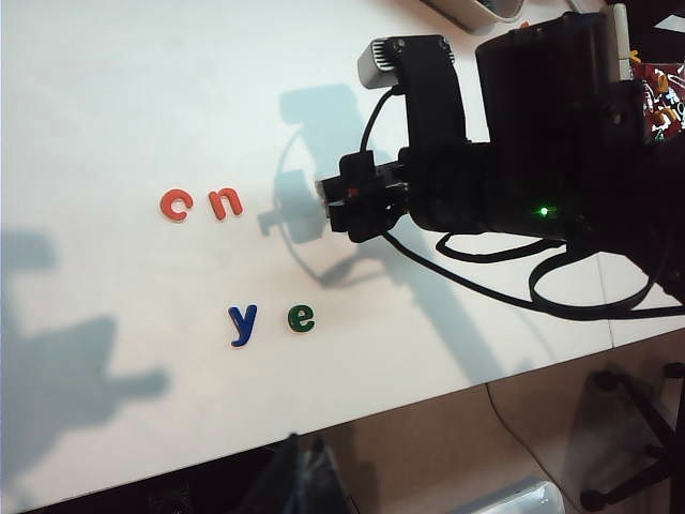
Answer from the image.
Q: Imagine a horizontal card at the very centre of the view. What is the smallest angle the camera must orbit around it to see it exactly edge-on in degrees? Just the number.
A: 62
